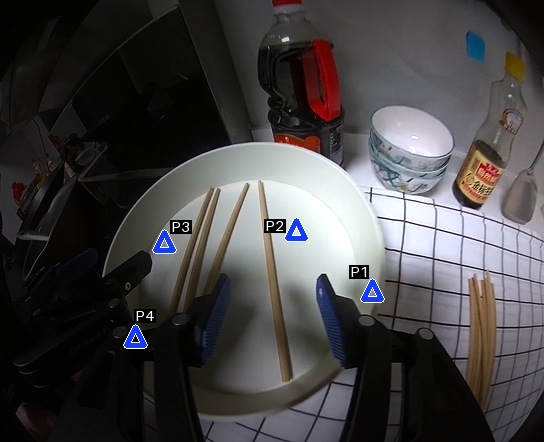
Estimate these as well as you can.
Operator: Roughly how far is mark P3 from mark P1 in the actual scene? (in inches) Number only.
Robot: 10.0
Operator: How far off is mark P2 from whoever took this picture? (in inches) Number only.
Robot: 9.1
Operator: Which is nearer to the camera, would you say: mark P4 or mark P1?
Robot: mark P4
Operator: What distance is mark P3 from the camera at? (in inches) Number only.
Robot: 10.2
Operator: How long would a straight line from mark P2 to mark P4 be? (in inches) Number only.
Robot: 7.6
